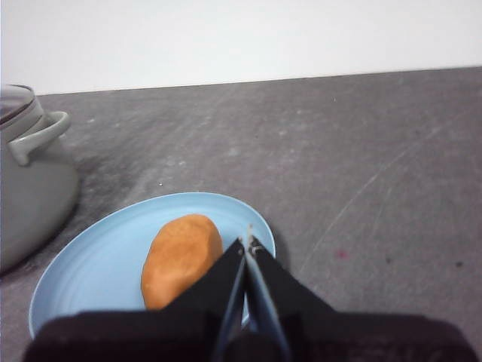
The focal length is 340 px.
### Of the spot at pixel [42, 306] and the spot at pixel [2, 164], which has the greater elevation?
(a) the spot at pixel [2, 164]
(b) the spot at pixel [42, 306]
(a) the spot at pixel [2, 164]

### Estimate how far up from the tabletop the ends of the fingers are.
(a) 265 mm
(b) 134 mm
(b) 134 mm

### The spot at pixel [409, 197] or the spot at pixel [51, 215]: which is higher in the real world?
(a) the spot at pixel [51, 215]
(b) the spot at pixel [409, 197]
(a) the spot at pixel [51, 215]

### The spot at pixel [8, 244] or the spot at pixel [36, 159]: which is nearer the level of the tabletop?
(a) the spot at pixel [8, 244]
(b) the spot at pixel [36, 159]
(a) the spot at pixel [8, 244]

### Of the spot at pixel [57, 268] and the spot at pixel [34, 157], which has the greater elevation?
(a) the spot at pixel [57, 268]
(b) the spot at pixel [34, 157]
(b) the spot at pixel [34, 157]

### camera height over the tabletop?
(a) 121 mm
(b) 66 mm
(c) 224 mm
(c) 224 mm

